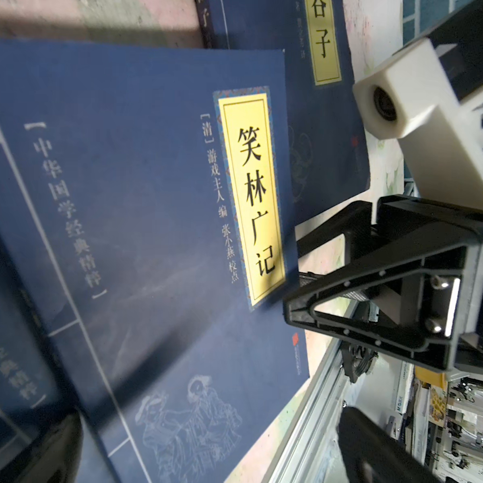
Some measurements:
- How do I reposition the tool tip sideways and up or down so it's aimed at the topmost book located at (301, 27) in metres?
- Approximately 0.05m right and 0.13m up.
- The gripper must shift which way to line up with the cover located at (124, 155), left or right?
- Left, no doubt.
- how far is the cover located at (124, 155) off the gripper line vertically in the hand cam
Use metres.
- 0.08m up.
